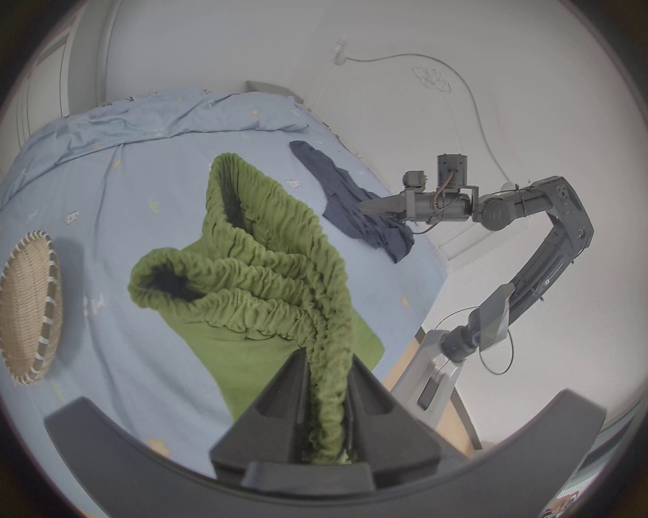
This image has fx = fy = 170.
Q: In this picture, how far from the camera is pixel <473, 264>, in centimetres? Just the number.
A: 64.2
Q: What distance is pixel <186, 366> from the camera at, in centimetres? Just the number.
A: 19.1
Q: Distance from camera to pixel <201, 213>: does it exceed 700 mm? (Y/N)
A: N.
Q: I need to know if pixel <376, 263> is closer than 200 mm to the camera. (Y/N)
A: N.
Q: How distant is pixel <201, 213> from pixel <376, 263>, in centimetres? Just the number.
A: 46.2
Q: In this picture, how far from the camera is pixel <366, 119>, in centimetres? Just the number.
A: 78.3
